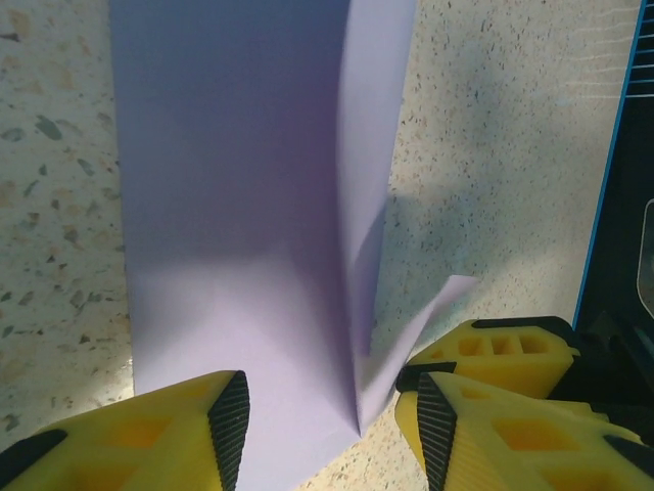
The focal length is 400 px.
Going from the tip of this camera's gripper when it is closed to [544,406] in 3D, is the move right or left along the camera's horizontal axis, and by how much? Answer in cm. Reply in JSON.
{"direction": "right", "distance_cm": 3.8}

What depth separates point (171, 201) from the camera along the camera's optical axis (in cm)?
9.8

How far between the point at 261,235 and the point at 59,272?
5.3 cm

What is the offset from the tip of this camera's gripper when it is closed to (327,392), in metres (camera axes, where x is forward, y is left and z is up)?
(0.067, 0.001, -0.025)

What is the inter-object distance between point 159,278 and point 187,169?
2.8 cm

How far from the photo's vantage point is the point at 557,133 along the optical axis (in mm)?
318

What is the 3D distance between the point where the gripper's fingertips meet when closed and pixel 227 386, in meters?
0.03

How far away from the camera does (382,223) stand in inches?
6.51

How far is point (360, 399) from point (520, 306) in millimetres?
219

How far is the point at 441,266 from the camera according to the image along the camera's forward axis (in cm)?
21.3

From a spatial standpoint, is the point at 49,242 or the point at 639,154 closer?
the point at 49,242

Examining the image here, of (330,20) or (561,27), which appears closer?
(330,20)

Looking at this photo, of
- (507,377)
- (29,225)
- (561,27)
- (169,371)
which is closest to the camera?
(29,225)

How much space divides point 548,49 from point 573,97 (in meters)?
0.09

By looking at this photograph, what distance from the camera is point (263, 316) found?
0.13m

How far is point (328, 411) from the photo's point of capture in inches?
6.45

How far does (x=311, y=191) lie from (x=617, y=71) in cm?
47.8

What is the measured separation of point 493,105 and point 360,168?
0.12m

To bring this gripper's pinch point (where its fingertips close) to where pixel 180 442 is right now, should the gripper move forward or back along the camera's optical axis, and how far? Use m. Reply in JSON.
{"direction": "back", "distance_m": 0.033}

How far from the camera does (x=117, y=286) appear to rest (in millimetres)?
92

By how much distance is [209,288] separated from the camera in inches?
4.37

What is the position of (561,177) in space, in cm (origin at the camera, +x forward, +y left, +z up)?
(35.1, -20.9, 6.0)

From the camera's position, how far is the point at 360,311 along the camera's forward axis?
166mm

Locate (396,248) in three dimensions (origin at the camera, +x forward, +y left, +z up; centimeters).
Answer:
(17.7, -3.1, -0.1)

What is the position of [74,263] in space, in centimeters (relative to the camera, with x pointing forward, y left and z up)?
(8.5, 5.4, -0.4)

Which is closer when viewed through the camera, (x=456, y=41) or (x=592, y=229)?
(x=456, y=41)

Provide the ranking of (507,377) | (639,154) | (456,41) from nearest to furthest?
(507,377) < (456,41) < (639,154)
